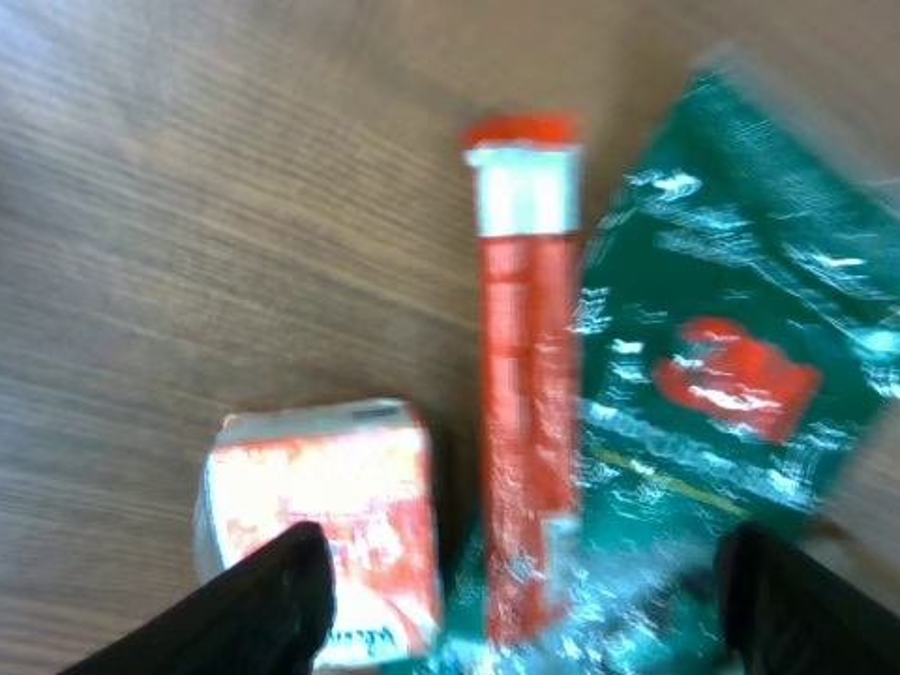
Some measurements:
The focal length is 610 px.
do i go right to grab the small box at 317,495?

No.

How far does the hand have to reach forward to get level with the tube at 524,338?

Along where the gripper points, the separation between its tips and the tube at 524,338 is 7.7 centimetres.

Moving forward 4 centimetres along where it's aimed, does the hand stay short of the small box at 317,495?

Yes.

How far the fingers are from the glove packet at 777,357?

Right now, the glove packet at 777,357 is 13.0 centimetres from the gripper tips.

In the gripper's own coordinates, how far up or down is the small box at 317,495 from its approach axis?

The TCP, moving up or down in gripper coordinates to center on the small box at 317,495, needs to go 3.3 centimetres down.

